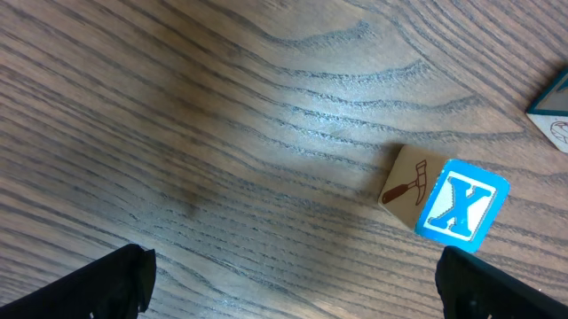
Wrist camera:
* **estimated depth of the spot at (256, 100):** 0.120 m
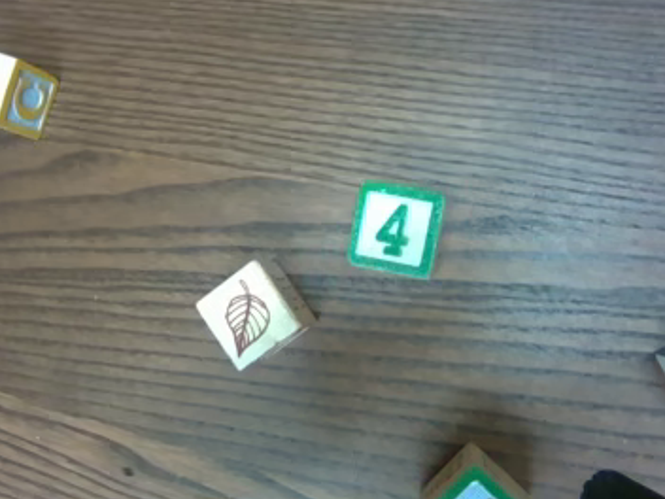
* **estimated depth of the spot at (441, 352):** 0.238 m
